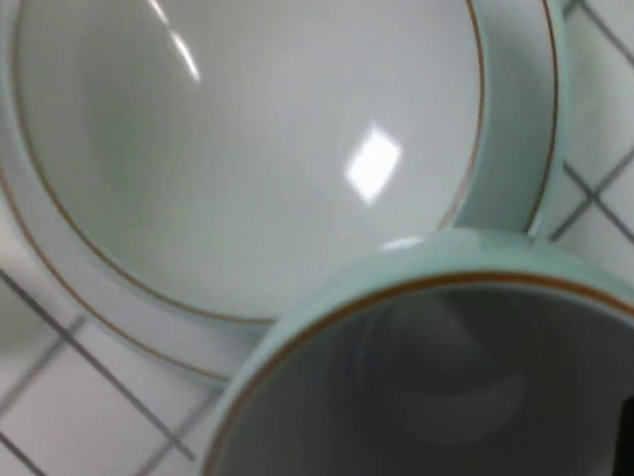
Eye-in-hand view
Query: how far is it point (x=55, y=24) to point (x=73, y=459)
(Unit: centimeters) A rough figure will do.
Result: 14 centimeters
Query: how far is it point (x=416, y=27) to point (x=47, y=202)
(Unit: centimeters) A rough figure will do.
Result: 11 centimeters
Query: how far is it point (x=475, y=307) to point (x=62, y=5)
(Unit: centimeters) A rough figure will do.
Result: 14 centimeters
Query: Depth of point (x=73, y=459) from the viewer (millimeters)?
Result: 279 millimeters
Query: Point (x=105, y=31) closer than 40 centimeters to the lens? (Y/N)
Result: Y
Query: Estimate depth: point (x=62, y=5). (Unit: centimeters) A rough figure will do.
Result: 23 centimeters
